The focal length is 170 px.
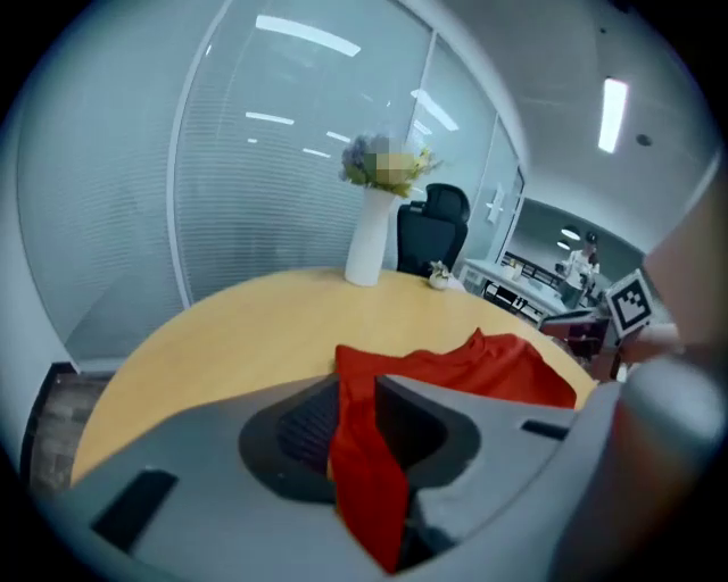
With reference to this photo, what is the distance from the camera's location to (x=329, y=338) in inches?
10.09

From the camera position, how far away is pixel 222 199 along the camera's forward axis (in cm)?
53.0

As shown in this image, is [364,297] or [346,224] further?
[346,224]

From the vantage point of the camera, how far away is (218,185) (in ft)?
1.628

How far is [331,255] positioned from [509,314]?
877 millimetres

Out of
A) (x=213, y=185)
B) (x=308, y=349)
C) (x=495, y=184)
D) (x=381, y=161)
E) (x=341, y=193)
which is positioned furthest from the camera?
(x=495, y=184)

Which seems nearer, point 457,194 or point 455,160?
point 457,194

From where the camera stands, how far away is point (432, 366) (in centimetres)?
22.5

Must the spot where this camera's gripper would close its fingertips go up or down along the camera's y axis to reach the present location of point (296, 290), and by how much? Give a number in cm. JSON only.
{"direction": "up", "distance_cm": 5.4}

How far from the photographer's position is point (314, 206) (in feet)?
2.500

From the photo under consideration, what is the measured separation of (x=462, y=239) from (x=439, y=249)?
0.123 meters

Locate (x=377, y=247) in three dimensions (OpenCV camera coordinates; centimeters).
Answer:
(4.3, -10.9, 41.9)

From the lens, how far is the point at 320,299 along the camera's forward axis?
1.143 ft

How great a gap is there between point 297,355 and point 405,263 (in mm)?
941

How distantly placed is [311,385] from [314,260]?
868 mm

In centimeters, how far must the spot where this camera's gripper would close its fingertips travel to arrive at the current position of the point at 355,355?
11.2

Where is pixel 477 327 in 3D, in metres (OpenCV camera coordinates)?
(0.269, 0.085, 0.344)

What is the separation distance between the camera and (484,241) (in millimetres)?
1964

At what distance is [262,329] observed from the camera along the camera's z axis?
9.36 inches

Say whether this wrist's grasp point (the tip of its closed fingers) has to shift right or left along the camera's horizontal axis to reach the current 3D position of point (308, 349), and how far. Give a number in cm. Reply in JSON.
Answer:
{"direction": "left", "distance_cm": 7.9}

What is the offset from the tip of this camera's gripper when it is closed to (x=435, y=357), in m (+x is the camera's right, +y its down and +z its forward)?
(0.107, 0.049, 0.130)

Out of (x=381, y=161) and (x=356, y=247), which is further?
(x=356, y=247)

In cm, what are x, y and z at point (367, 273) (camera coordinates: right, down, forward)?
(2.1, -4.5, 43.8)

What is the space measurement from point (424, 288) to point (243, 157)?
2.770 ft

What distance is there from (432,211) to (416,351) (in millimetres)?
688

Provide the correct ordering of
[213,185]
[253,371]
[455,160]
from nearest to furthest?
1. [253,371]
2. [213,185]
3. [455,160]

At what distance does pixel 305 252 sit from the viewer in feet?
2.798
